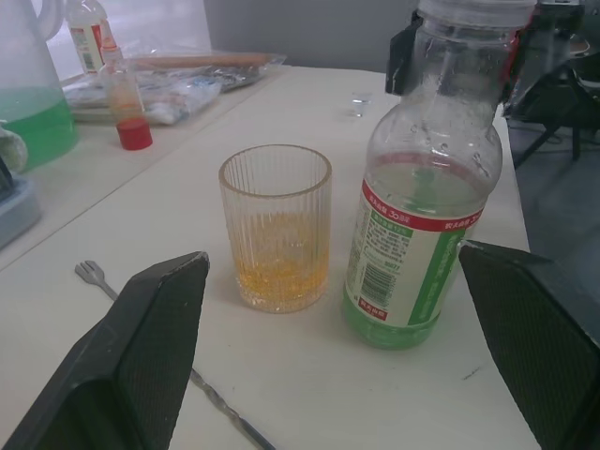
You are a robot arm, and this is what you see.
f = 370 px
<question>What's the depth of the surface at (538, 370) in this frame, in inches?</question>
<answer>2.7 in</answer>
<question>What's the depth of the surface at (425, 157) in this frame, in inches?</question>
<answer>6.3 in</answer>
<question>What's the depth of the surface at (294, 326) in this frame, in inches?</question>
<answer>9.4 in</answer>
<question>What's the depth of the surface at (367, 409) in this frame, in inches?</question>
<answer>7.5 in</answer>
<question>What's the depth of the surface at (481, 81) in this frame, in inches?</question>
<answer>5.7 in</answer>
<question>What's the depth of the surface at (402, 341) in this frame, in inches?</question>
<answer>8.5 in</answer>
